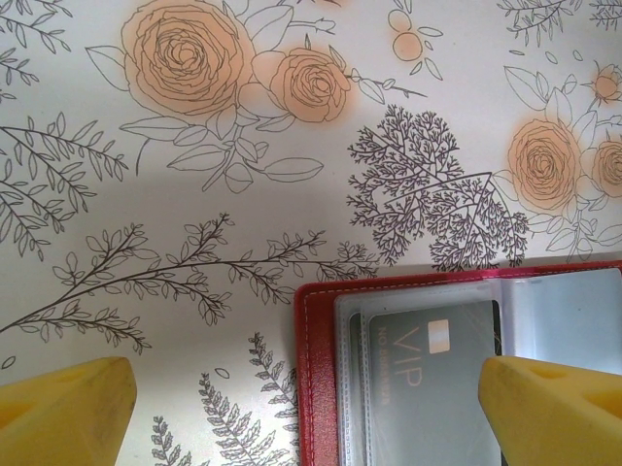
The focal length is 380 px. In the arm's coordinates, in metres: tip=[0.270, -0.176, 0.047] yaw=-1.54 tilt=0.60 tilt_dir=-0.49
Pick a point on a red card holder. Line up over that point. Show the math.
Red card holder: at (314, 305)
Going straight down, the gripper lands at: (288, 343)
Gap right in the image: about 0.009 m
Gap up in the image: about 0.013 m
Image right, in the arm's axes = (cos(yaw), sin(yaw)) = (cos(-1.54), sin(-1.54)) = (0.031, -1.000)
Image up, in the arm's axes = (-sin(yaw), cos(yaw)) = (1.000, 0.031)
Move = gap right * image right + gap up * image up = 0.009 * (0.031, -1.000) + 0.013 * (1.000, 0.031) = (0.013, -0.009) m
Target = tip + move = (0.270, -0.176) + (0.013, -0.009) = (0.283, -0.185) m
Distance to move = sqrt(0.013^2 + (-0.009)^2) = 0.016 m
Already lined up (within 0.02 m)? 0.016 < 0.02, so yes
